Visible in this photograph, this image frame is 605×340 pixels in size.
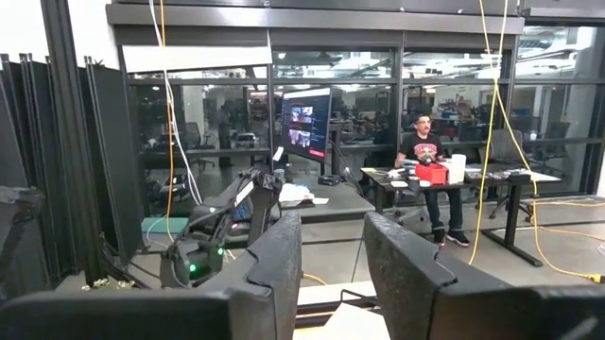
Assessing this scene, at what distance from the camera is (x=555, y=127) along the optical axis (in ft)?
14.54

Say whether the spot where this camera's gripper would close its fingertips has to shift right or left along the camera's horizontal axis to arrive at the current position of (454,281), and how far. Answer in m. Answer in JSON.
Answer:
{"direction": "right", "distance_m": 0.018}

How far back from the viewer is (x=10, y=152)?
2079 millimetres

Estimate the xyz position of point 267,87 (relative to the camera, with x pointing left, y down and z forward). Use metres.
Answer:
(0.484, -0.976, 3.598)

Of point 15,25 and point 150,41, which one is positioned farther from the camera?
point 150,41

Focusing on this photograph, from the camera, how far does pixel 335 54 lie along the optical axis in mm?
3711

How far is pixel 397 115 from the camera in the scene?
3.83 metres

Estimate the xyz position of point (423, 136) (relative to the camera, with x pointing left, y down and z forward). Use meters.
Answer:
(-1.182, -0.348, 3.149)

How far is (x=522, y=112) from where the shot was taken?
430.0 cm

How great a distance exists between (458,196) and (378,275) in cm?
347.0

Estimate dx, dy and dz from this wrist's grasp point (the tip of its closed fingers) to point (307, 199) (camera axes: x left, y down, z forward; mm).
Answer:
(13, 119, 1323)

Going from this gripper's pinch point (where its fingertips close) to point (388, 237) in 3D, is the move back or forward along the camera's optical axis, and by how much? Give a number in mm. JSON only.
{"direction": "back", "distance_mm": 26}

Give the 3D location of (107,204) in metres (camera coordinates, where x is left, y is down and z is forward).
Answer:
(1.756, 0.299, 2.650)

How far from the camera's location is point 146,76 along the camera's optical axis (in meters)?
3.38

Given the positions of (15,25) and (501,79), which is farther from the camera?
(501,79)

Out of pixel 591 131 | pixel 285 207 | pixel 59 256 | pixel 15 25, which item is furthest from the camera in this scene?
pixel 591 131

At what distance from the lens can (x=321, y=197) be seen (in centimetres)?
150.0

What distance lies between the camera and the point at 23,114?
2215 millimetres

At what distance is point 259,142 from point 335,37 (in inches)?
60.42

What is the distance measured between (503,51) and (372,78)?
5.972ft

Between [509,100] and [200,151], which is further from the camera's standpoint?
[509,100]

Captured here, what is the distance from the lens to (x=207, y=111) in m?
3.57

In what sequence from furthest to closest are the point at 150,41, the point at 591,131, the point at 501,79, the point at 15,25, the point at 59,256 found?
the point at 591,131 > the point at 501,79 > the point at 150,41 > the point at 59,256 > the point at 15,25

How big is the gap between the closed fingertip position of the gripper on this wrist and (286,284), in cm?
4.0

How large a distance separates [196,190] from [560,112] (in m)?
5.13

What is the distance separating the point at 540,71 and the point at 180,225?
17.041ft

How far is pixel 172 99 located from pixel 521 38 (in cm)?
458.9
